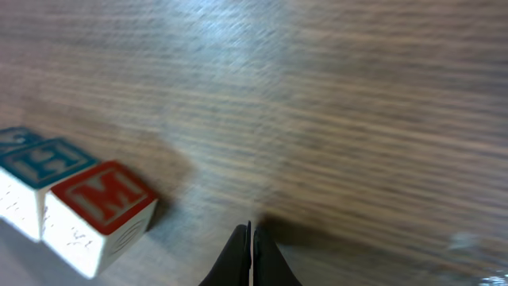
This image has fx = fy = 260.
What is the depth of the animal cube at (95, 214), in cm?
10.7
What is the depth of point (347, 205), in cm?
8.3
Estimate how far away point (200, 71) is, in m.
0.087
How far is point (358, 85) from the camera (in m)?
0.070
